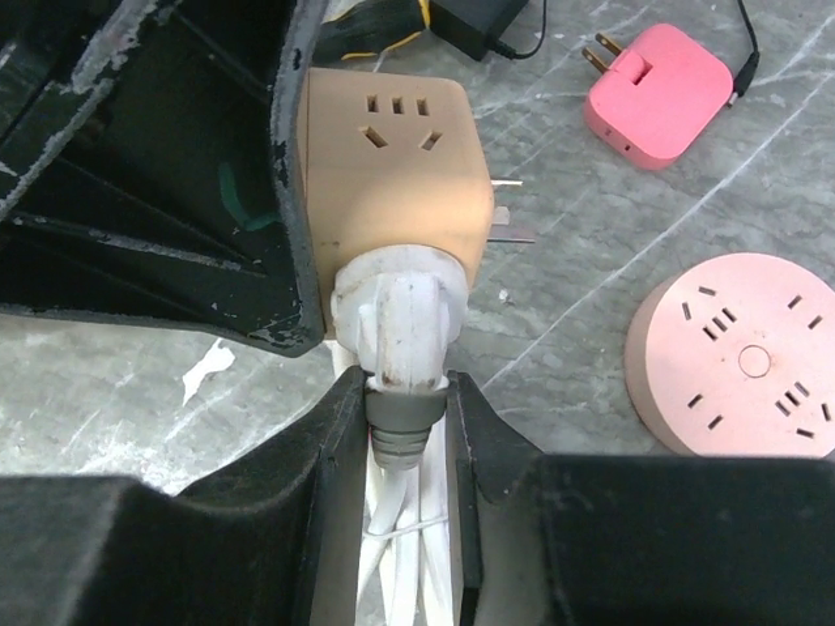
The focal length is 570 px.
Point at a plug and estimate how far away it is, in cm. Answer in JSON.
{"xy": [657, 97], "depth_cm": 28.4}
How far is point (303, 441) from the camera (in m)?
0.094
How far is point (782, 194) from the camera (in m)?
0.294
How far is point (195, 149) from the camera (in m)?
0.094
